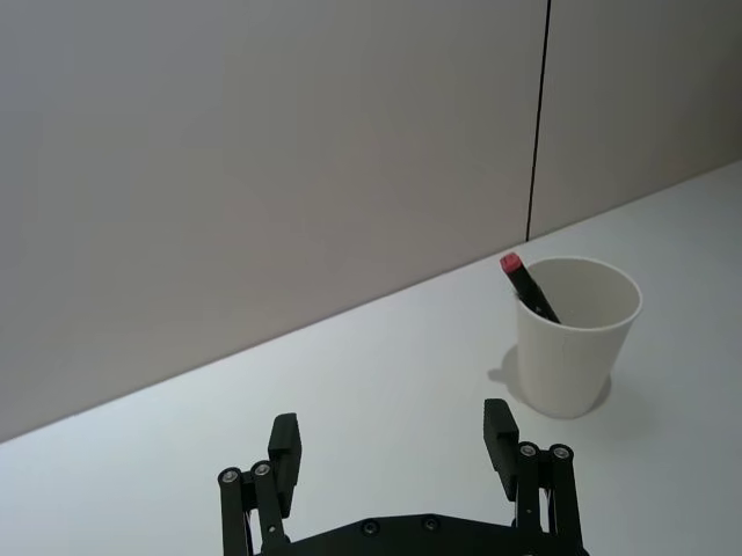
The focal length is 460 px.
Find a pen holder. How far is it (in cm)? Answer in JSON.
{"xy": [568, 358], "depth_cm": 32.2}
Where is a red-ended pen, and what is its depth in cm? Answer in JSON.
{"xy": [529, 292], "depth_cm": 32.1}
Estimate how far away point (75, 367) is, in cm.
40.2
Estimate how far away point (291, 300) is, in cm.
47.7
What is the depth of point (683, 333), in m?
0.439
